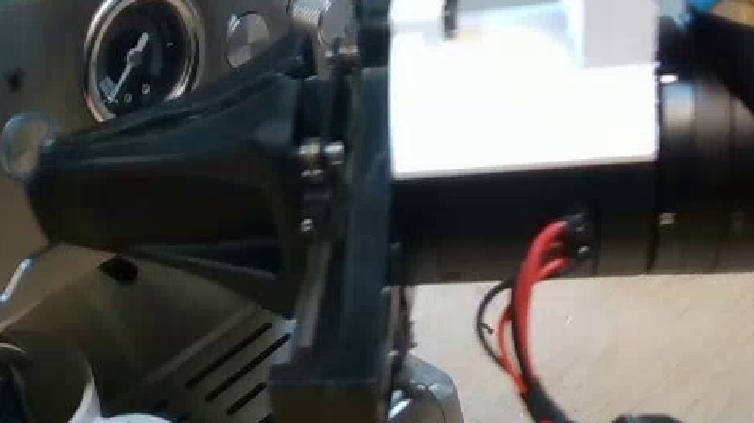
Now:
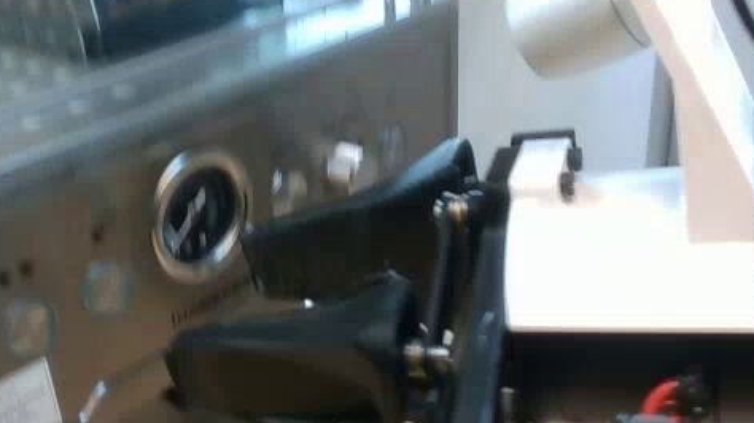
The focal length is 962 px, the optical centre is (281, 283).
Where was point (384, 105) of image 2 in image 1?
out of view
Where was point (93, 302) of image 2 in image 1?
[11, 163]
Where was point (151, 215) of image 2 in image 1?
[82, 59]
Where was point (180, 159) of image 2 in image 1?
out of view
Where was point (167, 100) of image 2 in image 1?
out of view
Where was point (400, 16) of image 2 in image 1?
out of view
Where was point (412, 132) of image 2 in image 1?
out of view
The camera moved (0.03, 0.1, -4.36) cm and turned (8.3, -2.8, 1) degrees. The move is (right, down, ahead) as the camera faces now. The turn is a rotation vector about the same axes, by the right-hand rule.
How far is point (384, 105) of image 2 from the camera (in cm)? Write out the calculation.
Same point in image 1: out of view, so can't triangulate
Depth ≈ 39.0 cm
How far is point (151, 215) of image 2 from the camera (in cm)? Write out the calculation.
Same point in image 1: (82, 59)
Lens distortion: small
Without the rotation = (82, 59) rotated by (-8.3, 2.8, -1) degrees = (132, 206)
Shift in x = 132 - 151 = -19 px
Pixels from centre = 132 - 281 = -149 px
Depth = (focal length × move right - pixels from centre × move ahead) / shift = (962 × 0.03 - (-149) × (-4.36)) / (-19) = (28.86 - 649.64) / (-19) = -620.78 / (-19) = 32.7 cm
